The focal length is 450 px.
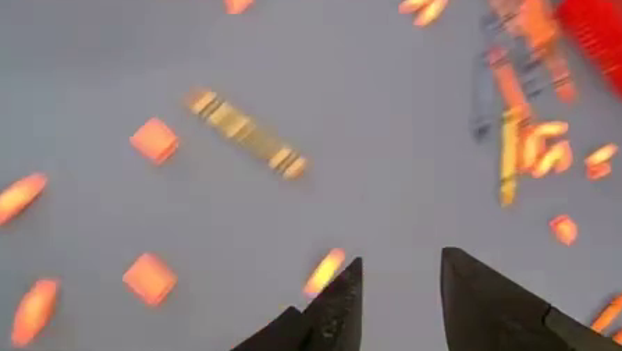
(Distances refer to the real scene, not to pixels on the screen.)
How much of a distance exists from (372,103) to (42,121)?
0.22 m

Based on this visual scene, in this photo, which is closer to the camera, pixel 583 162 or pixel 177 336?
pixel 177 336

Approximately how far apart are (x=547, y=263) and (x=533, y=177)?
0.246 feet

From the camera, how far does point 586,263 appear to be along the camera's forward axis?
0.36 meters

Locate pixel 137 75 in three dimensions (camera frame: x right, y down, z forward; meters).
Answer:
(-0.110, -0.063, 0.298)

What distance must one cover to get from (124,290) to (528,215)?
302 mm

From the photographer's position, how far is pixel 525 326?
0.06 metres

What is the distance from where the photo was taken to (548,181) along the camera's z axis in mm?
378

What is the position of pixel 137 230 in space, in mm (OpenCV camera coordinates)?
(-99, 32, 267)

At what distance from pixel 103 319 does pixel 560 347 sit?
0.24m

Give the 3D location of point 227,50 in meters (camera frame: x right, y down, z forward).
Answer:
(-0.057, -0.087, 0.324)

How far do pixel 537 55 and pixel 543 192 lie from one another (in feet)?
0.48

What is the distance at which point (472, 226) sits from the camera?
0.34m

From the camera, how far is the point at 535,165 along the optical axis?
0.38 meters

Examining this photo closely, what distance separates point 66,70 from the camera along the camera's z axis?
0.29 meters

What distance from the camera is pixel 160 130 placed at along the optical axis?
29.1 cm

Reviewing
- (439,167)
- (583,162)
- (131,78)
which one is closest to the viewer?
(131,78)

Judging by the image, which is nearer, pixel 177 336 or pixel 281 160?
pixel 177 336

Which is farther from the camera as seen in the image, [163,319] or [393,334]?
[393,334]

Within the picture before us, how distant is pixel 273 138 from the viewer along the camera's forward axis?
12.30 inches

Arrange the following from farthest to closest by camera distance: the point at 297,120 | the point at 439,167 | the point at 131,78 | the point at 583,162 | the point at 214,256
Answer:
the point at 583,162, the point at 439,167, the point at 297,120, the point at 131,78, the point at 214,256

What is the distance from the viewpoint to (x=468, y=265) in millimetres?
92

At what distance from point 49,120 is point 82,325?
118 mm
